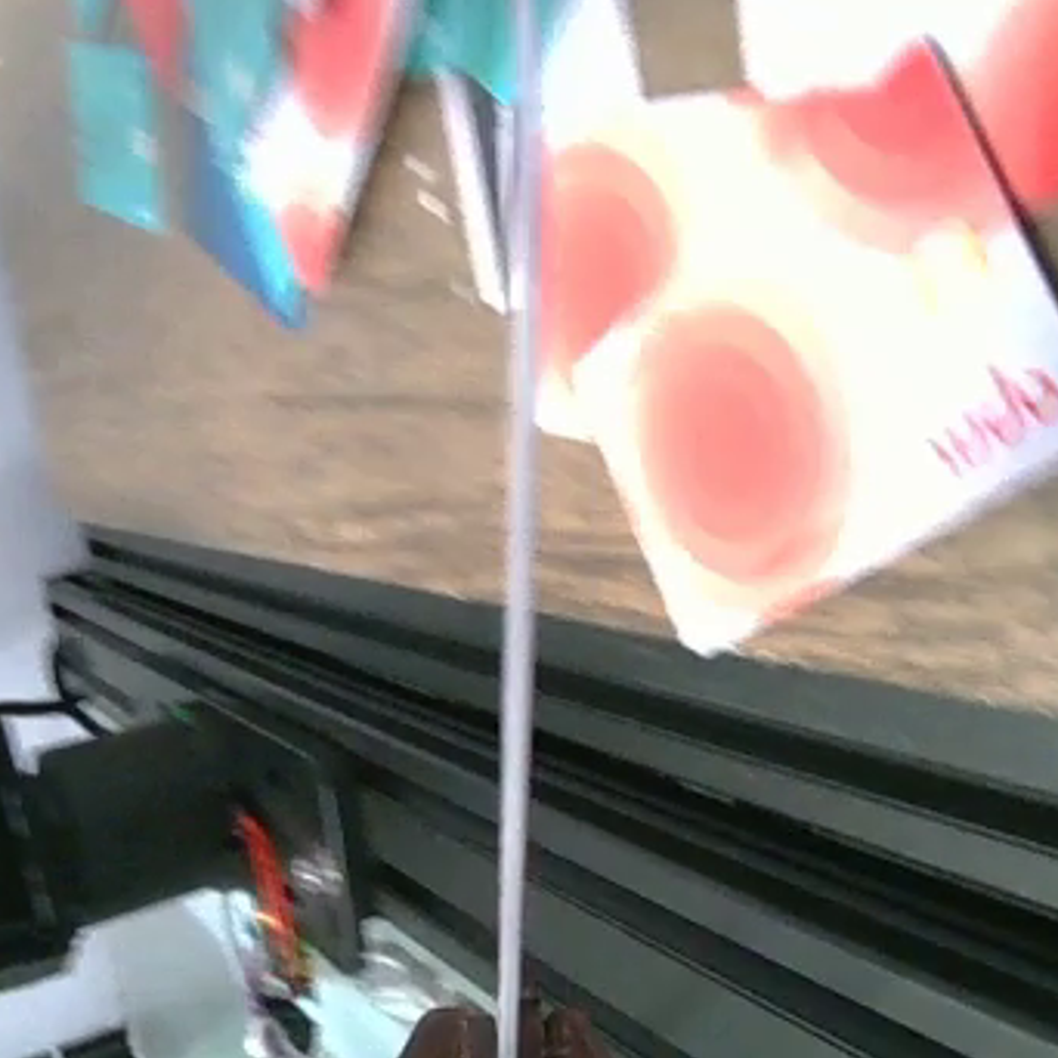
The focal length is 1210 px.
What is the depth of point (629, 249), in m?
0.199
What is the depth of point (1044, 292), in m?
0.139
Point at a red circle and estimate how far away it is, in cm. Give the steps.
Position in the image: (744, 447)
Edge pixels: (742, 310), (742, 583)
Apparent size = 583 - 310 = 273 px
Actual size ≈ 4.2 cm
Distance from the camera = focal length · actual size / apparent size = 1210 · 4.2 / 273 = 18.6 cm
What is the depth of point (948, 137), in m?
0.145
